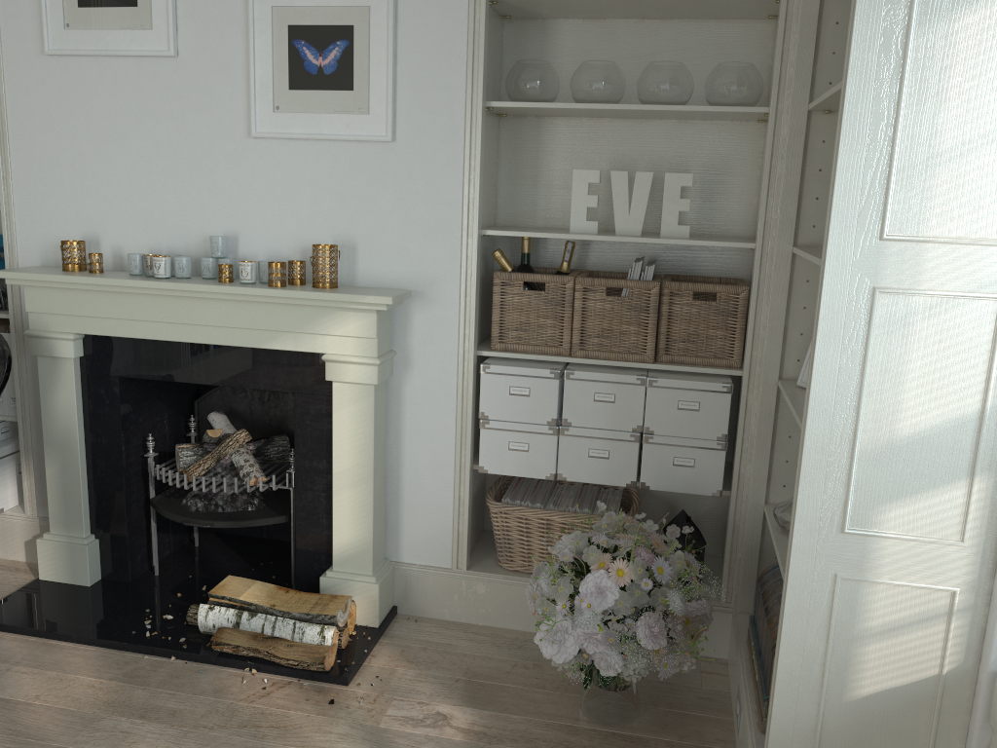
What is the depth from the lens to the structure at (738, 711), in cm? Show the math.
Edges: (738, 684), (738, 737)
Real size parallel to the image plane ≈ 15.0 cm
Size in the image = 737 − 684 = 53 px
Focal length ≈ 860 px
Depth = focal length × real size / size in the image = 860 × 15.0 / 53 = 243.4 cm
